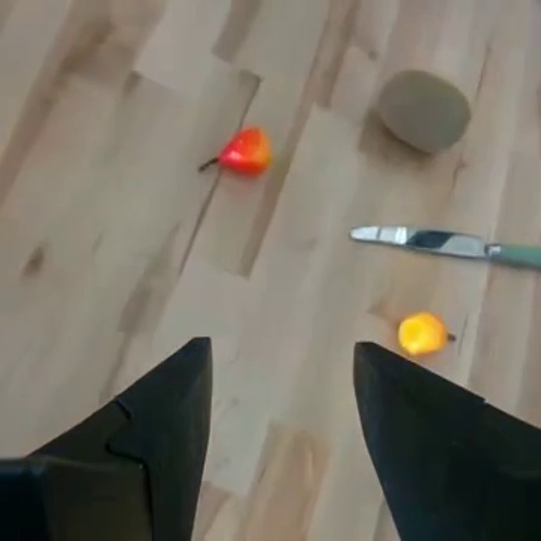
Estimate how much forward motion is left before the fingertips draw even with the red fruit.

0.242 m

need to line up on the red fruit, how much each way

0.008 m left; 0.022 m up

